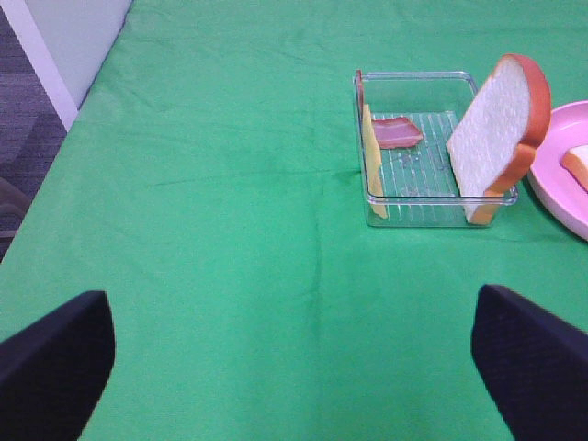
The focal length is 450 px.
In the camera's image, would moving the crust near (539, 112) straight to the left head it toward the bacon near (395, 132)?

yes

To set a cup down as far from the crust near (539, 112) as possible, which side of the image should it go on, left or right?

left

As seen from the camera, a string stretched from the bacon near (395, 132) to the gripper would run in which direction, right or left?

left

If this photo were converted to a disparity image with closer points shown lighter, which would be lighter, the crust near (539, 112) or the bacon near (395, 132)?

the crust

If the gripper traveled in a straight line from the camera to each object, which trip would be shorter, the bacon near (395, 132) or the crust near (539, 112)?

the crust

